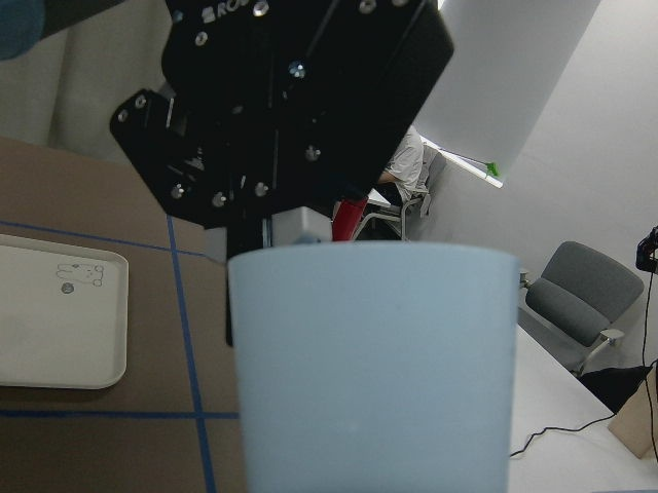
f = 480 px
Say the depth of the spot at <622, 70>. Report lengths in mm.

Depth: 2583 millimetres.

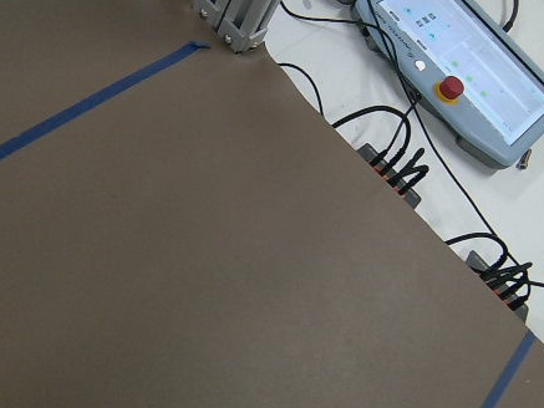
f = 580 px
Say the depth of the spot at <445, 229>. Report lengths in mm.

Depth: 678 millimetres.

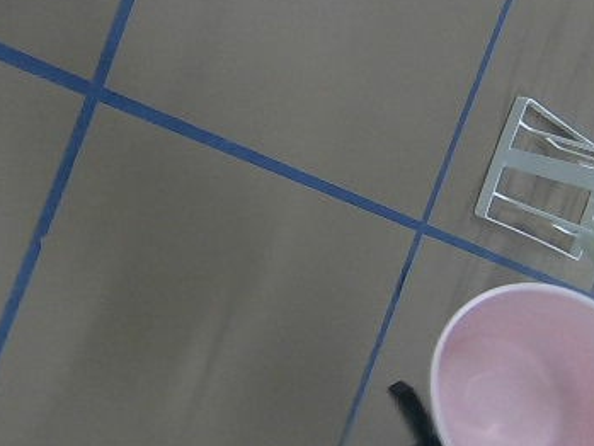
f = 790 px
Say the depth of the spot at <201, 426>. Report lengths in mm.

Depth: 657 millimetres.

